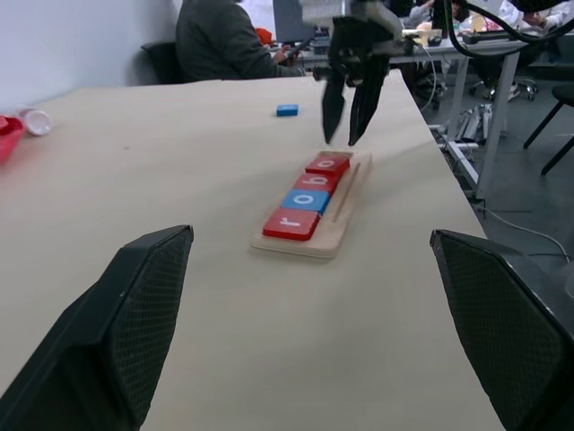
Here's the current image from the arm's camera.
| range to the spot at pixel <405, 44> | 0.288 m |
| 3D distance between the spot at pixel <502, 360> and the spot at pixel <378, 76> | 0.286 m |
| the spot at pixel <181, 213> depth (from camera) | 0.276 m |
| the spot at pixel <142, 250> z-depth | 0.074 m |
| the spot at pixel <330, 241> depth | 0.213 m |
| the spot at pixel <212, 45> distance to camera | 0.956 m |
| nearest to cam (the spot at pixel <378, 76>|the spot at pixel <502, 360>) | the spot at pixel <502, 360> |
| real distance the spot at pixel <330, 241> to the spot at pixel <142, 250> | 0.151 m |
